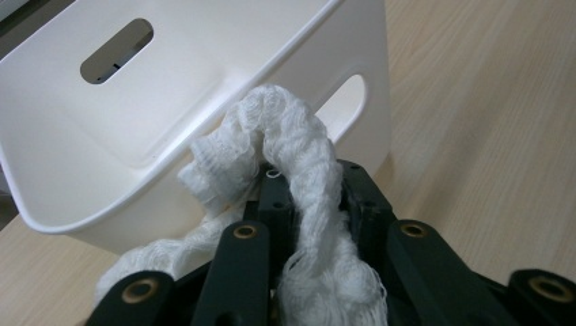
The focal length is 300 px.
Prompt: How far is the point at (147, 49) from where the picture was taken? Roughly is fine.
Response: 0.29 m

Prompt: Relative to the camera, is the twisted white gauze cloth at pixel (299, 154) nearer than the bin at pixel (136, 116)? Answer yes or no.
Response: yes

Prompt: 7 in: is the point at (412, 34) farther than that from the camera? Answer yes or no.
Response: yes

